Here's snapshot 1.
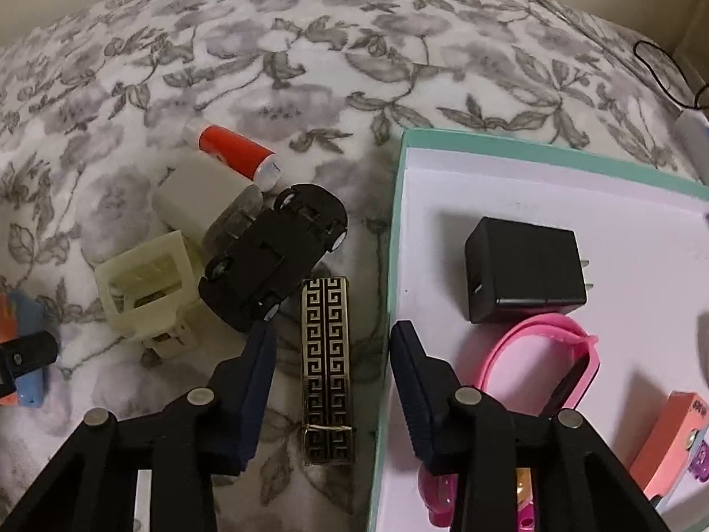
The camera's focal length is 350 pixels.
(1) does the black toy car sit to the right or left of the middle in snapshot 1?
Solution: left
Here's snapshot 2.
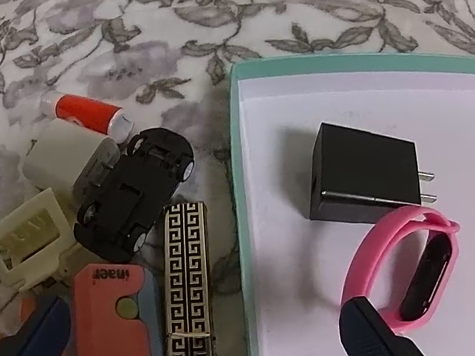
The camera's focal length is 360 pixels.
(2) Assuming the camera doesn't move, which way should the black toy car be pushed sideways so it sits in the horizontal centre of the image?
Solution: right
